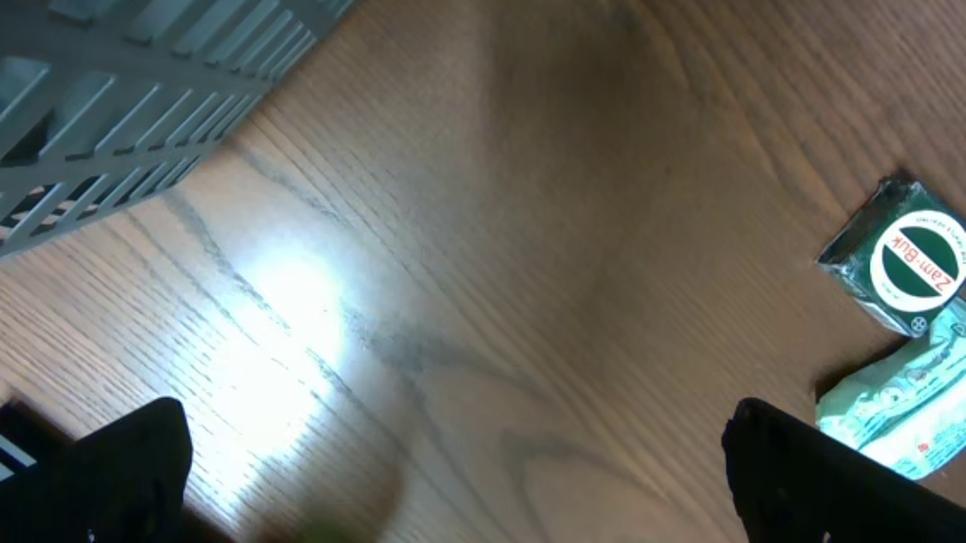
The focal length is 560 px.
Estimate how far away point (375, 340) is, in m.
0.318
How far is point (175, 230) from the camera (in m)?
0.304
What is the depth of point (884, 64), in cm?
30.6
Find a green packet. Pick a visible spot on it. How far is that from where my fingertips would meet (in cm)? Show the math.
Where the fingertips would meet: at (447, 432), depth: about 9.5 cm
Green packet: at (903, 257), depth: about 29.8 cm
Ahead = object depth - fingertip depth = 29.8 - 9.5 = 20.3 cm
Right of the fingertips: about 24.4 cm
Down from the fingertips: about -2.2 cm
Straight-line distance = sqrt(ahead^2 + right^2 + down^2) = sqrt(20.3^2 + 24.4^2 + (-2.2)^2) = 31.8 cm
